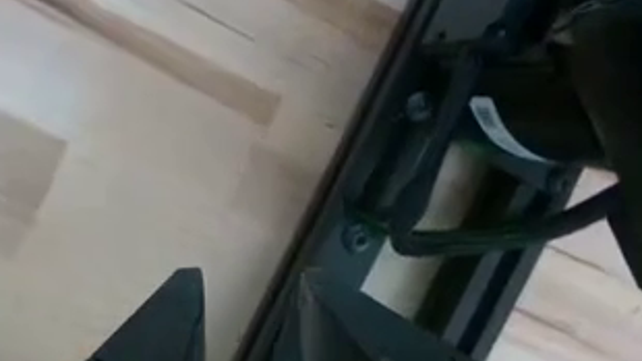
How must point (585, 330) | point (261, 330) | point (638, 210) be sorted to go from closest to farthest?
point (638, 210), point (261, 330), point (585, 330)

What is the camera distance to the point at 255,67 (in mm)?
228

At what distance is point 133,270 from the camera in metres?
0.224

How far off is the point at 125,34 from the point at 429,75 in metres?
0.097

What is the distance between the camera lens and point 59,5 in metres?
0.206

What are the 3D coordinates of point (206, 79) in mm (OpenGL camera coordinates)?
(-39, 34, -224)

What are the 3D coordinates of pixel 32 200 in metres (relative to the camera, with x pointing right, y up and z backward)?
(-0.095, -0.006, -0.210)

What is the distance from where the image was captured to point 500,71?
178mm

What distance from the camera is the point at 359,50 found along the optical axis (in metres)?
0.239

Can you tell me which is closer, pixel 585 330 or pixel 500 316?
pixel 500 316

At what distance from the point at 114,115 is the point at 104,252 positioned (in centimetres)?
4.6

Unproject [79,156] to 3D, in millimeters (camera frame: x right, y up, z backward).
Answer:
(-80, 8, -213)

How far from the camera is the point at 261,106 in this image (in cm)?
23.1

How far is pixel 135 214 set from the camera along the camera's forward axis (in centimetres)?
22.1

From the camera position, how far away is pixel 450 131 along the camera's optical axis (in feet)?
0.642

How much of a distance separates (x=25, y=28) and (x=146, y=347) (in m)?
0.164

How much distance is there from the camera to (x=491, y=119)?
196mm

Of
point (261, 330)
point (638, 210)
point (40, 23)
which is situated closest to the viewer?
point (638, 210)

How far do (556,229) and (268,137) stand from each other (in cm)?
9.7

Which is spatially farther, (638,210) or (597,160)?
(597,160)

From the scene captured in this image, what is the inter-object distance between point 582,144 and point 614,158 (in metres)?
0.048

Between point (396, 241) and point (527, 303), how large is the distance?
0.331 ft
